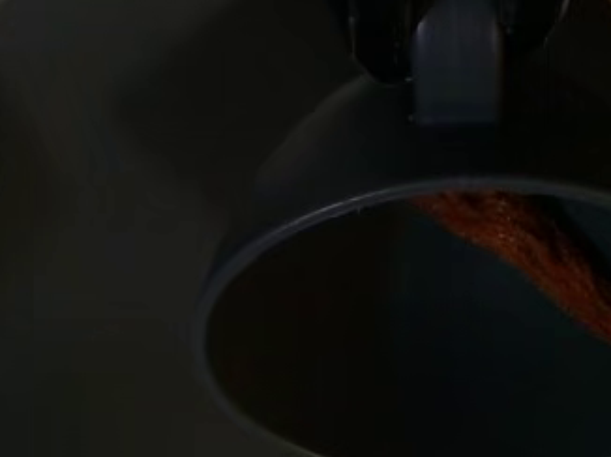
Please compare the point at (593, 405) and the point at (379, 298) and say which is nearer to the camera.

The point at (593, 405) is nearer.

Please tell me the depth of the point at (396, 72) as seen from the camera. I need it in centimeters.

Approximately 8.9 centimeters.

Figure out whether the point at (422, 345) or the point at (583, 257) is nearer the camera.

the point at (583, 257)

